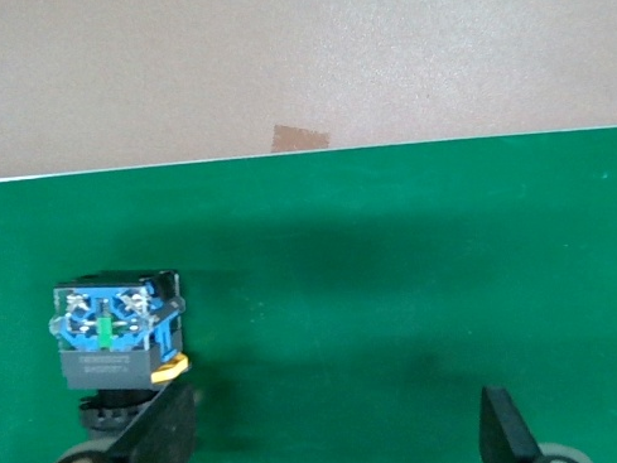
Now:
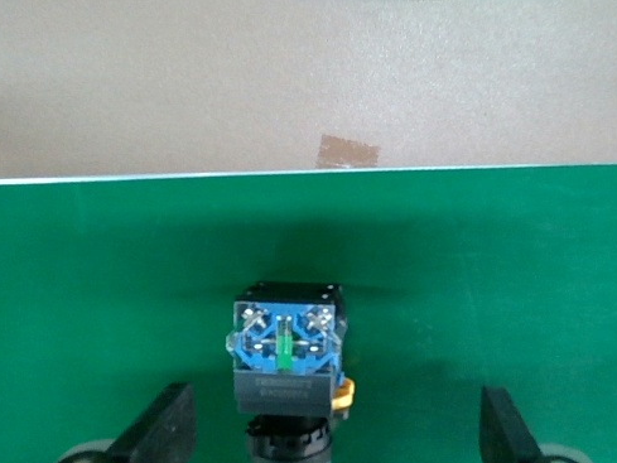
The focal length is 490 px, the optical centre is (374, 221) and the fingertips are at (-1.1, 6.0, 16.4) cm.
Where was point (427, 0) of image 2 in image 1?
out of view
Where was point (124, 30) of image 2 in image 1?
[81, 36]
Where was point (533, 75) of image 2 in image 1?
[470, 55]
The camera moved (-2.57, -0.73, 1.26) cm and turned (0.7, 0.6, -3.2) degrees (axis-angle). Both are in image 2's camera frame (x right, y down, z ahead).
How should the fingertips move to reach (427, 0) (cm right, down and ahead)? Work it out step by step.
Same point in image 1: out of view, so can't triangulate
Depth by eye ~ 23.1 cm
Right of the camera = (x - centre x) * depth / focal length = (427 - 374) * 23.1 / 490 = 2.5 cm
Down from the camera = (y - centre y) * depth / focal length = (0 - 221) * 23.1 / 490 = -10.4 cm
Offset = (right, down, depth) - fingertips = (2.5, -10.4, 23.1) - (-1.1, 6.0, 16.4) = (3.6, -16.4, 6.7) cm
Between the fingers? no
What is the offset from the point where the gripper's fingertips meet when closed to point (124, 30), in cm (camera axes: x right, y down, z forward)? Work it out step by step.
Same point in image 1: (81, 36)
Lens distortion: small
With the camera's turn undone = (81, 36) rotated by (-0.7, -0.6, 3.2) degrees = (86, 25)
Disparity in x = 86 - 124 = -38 px
Pixels from centre = 86 - 374 = -288 px
Depth = (focal length * move right - pixels from centre * move ahead) / disparity = (490 * (-2.57) - (-288) * 1.26) / (-38) = (-1259.3 - (-362.88)) / (-38) = -896.42 / (-38) = 23.6 cm
Right of the camera ~ -12.2 cm
Down from the camera ~ -9.3 cm
Offset = (right, down, depth) - fingertips = (-12.2, -9.3, 23.6) - (-1.1, 6.0, 16.4) = (-11.1, -15.3, 7.2) cm
Between the fingers? no
